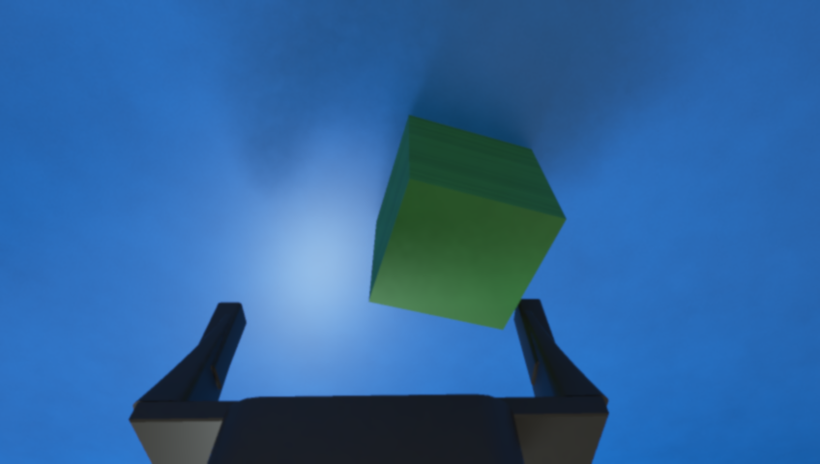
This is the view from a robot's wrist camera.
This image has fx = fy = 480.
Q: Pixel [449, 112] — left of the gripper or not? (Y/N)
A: N
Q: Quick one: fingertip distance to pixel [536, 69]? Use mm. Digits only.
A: 97
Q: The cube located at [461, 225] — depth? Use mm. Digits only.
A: 138
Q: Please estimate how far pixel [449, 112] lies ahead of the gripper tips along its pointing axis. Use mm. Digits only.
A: 39
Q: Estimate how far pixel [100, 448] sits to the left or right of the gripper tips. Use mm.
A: left: 172
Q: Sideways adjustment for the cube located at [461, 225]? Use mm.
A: right: 25
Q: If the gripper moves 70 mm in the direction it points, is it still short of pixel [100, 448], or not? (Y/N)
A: N
